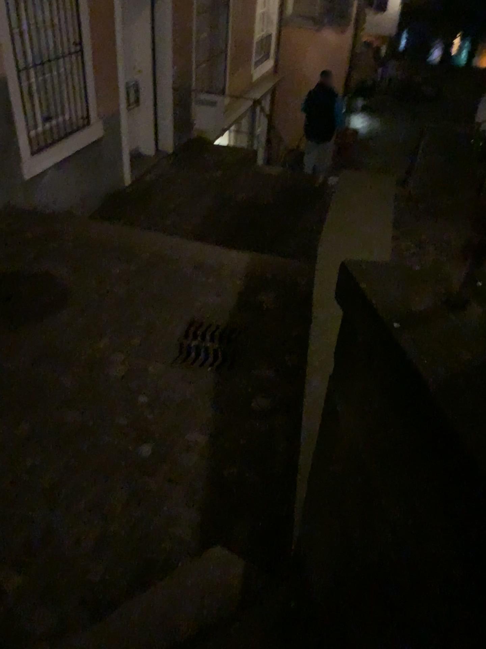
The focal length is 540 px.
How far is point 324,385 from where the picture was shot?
2.62 m

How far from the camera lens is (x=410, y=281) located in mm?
1065

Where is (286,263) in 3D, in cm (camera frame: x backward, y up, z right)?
(-422, 42, 35)

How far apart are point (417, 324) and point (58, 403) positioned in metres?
2.26

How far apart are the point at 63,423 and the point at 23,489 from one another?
0.41 m

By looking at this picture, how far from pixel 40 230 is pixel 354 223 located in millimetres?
2491

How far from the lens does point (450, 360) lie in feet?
2.83

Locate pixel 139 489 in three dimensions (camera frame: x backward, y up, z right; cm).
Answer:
(-235, -75, -45)

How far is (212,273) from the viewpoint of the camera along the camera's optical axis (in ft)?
13.1

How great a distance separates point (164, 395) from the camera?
2893 millimetres

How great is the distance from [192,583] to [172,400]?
3.73 feet

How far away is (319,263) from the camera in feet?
11.5

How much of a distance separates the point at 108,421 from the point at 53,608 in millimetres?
956

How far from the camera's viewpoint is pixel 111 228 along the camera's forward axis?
14.5 feet

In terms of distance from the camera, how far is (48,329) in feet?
10.7

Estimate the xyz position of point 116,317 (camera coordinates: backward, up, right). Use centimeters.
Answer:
(-344, 0, -81)

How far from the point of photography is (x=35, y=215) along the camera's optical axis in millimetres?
4559

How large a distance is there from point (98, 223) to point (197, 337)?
1.76 metres
